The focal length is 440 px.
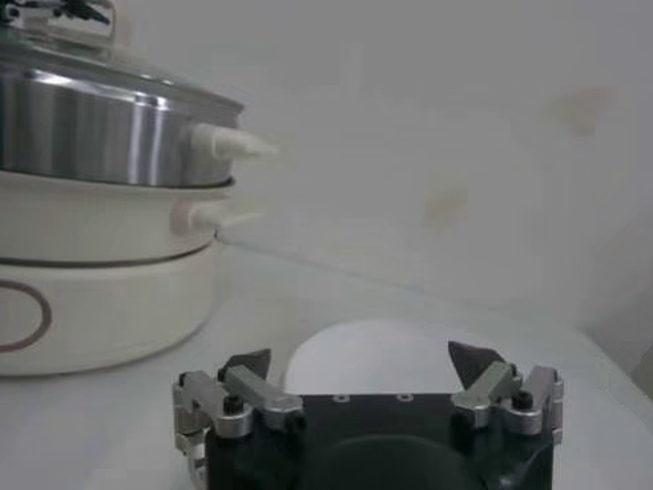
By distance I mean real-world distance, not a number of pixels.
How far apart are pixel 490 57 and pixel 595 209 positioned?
271 millimetres

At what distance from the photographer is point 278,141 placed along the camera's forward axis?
69.5 centimetres

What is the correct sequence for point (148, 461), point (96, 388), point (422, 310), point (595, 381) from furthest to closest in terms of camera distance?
point (422, 310), point (595, 381), point (96, 388), point (148, 461)

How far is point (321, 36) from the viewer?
65.9 cm

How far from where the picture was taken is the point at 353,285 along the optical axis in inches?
26.07

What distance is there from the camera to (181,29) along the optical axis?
70.0 centimetres

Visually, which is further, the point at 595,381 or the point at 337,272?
the point at 337,272

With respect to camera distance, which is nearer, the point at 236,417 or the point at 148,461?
the point at 236,417

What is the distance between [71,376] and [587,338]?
662 mm

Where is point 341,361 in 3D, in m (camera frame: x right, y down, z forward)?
(0.014, 0.108, 0.405)

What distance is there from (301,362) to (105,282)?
16.3 centimetres

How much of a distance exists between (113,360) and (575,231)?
2.067 feet

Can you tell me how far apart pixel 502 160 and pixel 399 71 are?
20.1cm

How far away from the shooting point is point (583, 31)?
591 millimetres

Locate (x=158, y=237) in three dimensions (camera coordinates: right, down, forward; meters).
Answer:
(-0.125, -0.005, 0.332)

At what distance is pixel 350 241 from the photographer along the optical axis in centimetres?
70.6

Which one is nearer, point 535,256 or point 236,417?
point 236,417

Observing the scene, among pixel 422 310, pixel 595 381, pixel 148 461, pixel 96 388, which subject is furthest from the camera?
pixel 422 310

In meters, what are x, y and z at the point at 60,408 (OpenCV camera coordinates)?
(-0.180, 0.110, 0.298)

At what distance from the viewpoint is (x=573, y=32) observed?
23.34 inches

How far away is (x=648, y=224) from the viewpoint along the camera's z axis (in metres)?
0.627

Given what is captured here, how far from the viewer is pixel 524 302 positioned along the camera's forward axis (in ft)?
2.232

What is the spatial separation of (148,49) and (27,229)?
53.8 cm
